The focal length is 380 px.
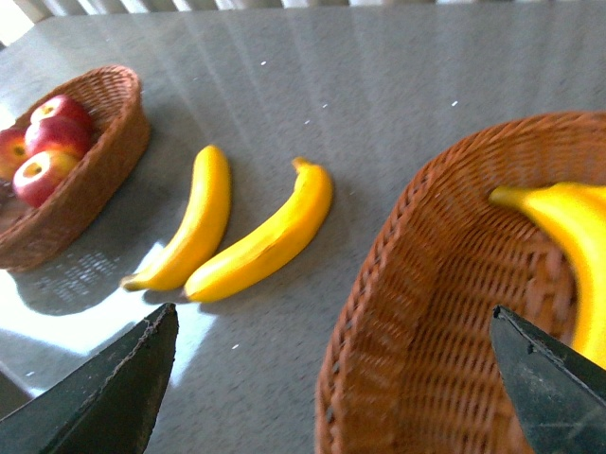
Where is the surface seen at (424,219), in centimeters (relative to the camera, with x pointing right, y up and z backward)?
(9.2, 0.8, -28.6)

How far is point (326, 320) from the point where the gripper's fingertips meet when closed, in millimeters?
222

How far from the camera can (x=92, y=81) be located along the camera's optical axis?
1.801 ft

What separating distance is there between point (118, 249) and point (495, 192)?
0.391 metres

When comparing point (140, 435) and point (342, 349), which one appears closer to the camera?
point (140, 435)

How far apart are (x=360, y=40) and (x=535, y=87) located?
24.2 centimetres

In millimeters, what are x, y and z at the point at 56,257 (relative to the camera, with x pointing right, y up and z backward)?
(-297, -32, -450)

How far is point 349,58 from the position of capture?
50.8cm

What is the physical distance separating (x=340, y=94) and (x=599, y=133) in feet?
0.923

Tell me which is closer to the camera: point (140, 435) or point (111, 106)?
point (140, 435)

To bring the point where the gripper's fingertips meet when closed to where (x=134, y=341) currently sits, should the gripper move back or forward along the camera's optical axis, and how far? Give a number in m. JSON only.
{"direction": "back", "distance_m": 0.020}

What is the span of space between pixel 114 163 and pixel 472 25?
48.2 cm

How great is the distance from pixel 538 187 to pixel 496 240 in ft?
0.188

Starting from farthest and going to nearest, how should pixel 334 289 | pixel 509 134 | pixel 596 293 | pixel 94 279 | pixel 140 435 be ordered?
pixel 94 279, pixel 334 289, pixel 509 134, pixel 596 293, pixel 140 435

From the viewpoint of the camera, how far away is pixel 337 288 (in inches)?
12.97

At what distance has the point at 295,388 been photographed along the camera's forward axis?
292mm

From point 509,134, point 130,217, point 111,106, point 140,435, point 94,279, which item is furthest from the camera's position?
point 111,106

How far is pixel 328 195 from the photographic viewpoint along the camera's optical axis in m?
0.362

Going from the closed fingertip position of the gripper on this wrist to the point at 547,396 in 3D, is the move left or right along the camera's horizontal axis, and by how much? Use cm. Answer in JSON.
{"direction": "right", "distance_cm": 4.4}

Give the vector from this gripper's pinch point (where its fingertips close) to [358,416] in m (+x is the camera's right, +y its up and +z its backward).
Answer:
(0.026, -0.090, -0.126)

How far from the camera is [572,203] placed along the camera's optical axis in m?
0.253

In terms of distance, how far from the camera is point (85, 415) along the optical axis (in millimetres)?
63

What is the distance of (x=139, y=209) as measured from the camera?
0.457 meters

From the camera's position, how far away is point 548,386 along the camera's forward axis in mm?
78

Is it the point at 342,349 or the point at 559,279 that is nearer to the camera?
the point at 342,349

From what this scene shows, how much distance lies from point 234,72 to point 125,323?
39.2cm

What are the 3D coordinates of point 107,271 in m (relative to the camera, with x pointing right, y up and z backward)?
(-0.216, -0.045, -0.415)
